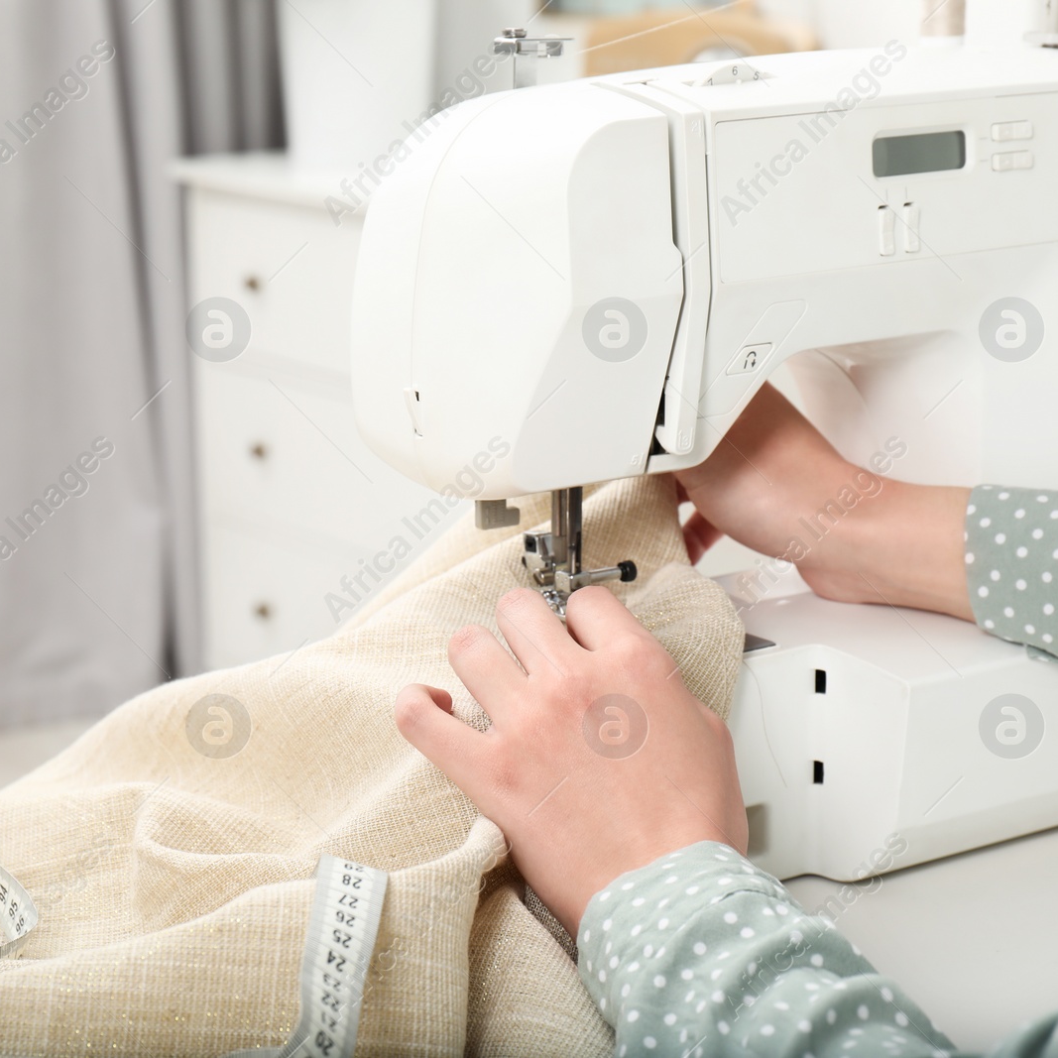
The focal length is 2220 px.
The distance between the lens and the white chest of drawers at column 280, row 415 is 110 inches.
